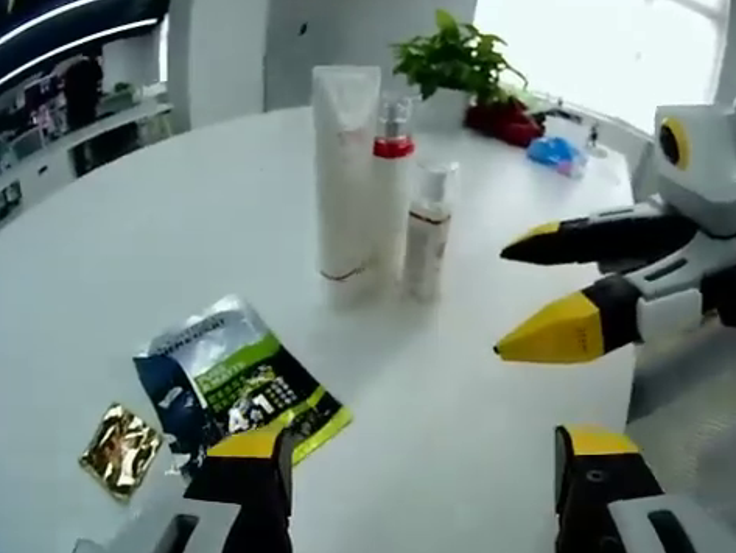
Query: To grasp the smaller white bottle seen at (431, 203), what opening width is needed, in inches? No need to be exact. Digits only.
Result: 1
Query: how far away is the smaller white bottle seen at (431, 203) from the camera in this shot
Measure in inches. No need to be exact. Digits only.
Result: 9
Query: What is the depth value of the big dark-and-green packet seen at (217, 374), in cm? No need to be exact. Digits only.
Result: 20
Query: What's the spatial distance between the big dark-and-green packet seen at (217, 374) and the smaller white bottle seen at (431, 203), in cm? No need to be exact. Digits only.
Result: 20
